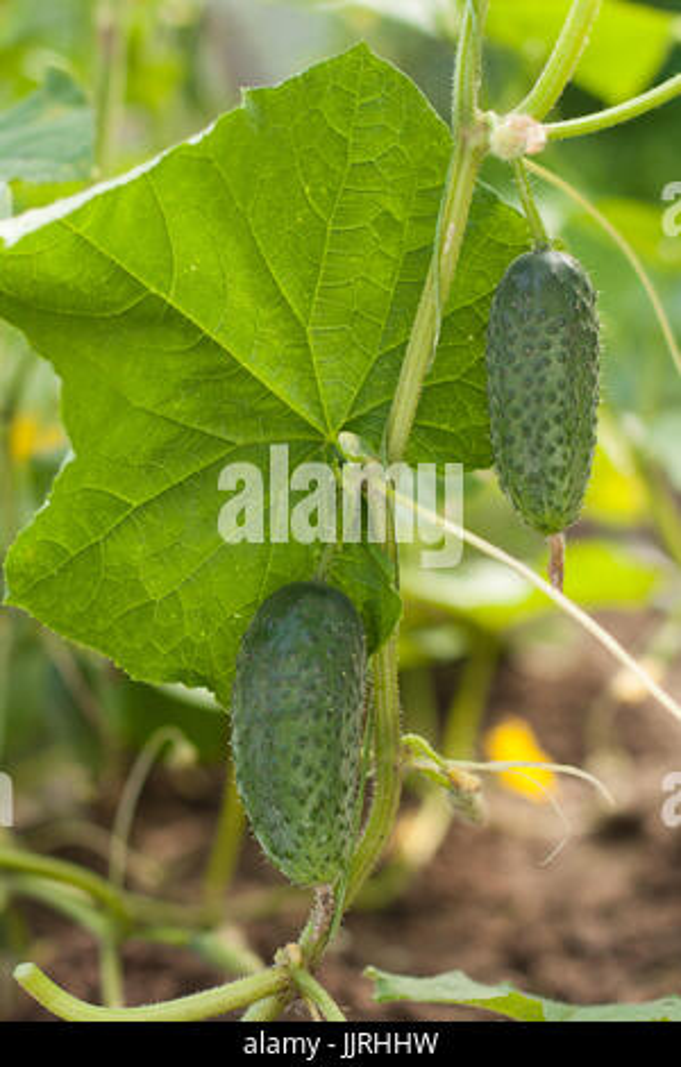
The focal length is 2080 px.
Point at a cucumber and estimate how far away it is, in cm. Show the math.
Location: (303, 729)
Edge pixels: (300, 582), (303, 884)
Apparent size = sqrt((303 - 300)^2 + (884 - 582)^2) = 302 px
Physical size ≈ 9.3 cm
Distance = focal length * physical size / apparent size = 2080 * 9.3 / 302 = 64.1 cm
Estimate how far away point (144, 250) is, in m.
0.671
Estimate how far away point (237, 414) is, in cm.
70.7
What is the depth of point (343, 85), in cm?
67.0
